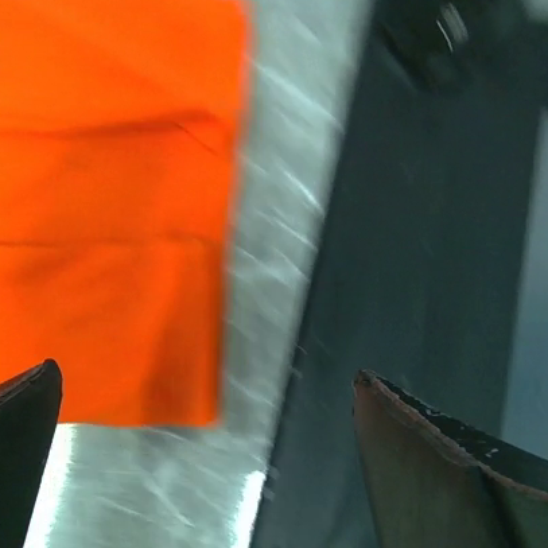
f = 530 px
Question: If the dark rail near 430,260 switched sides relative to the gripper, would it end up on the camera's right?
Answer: no

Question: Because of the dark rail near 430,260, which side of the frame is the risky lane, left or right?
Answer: right

